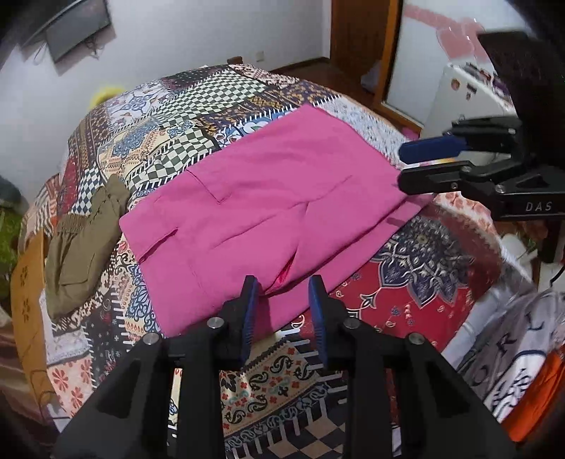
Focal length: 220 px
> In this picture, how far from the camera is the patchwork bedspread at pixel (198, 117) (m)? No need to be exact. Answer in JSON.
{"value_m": 0.39}
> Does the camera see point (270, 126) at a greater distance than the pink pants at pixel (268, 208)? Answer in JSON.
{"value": true}
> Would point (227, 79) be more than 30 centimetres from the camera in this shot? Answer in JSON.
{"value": true}
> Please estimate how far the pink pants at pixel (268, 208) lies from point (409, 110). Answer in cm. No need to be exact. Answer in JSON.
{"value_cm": 143}
